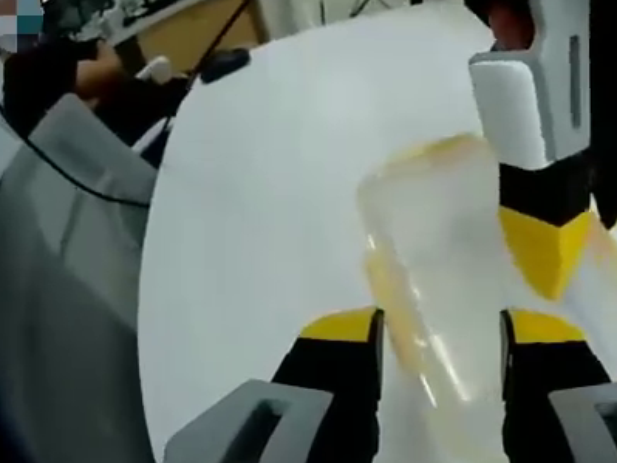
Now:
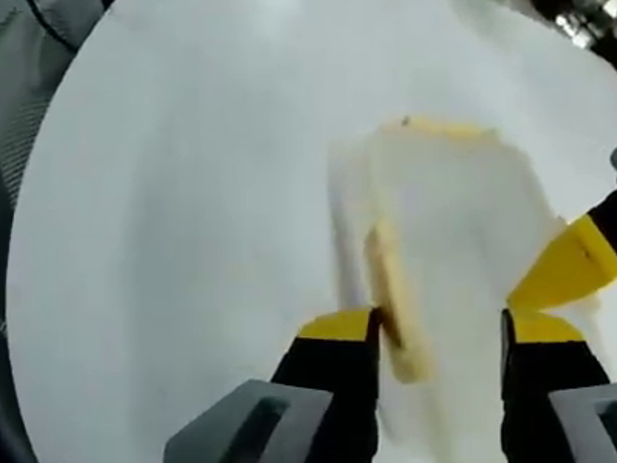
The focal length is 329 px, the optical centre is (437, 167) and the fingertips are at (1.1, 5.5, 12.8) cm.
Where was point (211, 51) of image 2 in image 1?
[243, 168]
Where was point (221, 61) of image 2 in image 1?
[253, 172]
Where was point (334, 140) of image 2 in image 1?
[347, 196]
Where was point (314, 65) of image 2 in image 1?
[324, 143]
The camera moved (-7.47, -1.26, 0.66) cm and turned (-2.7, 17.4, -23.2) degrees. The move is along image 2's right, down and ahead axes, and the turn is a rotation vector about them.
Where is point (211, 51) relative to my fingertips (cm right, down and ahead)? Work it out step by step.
Match in image 1: (243, 168)
Lens distortion: too large to triangulate
Depth by eye ≈ 21.0 cm
Right of the camera ≈ -18.6 cm
Down from the camera ≈ -9.5 cm
Offset = (right, down, depth) - fingertips = (-18.6, -9.5, 21.0) - (1.1, 5.5, 12.8) = (-19.7, -15.0, 8.2) cm
Between the fingers? no
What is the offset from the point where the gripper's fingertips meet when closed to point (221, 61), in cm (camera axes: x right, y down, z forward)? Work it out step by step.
Match in image 1: (253, 172)
Lens distortion: too large to triangulate
Depth by eye ≈ 21.1 cm
Right of the camera ≈ -17.3 cm
Down from the camera ≈ -8.5 cm
Offset = (right, down, depth) - fingertips = (-17.3, -8.5, 21.1) - (1.1, 5.5, 12.8) = (-18.4, -14.0, 8.3) cm
Between the fingers? no
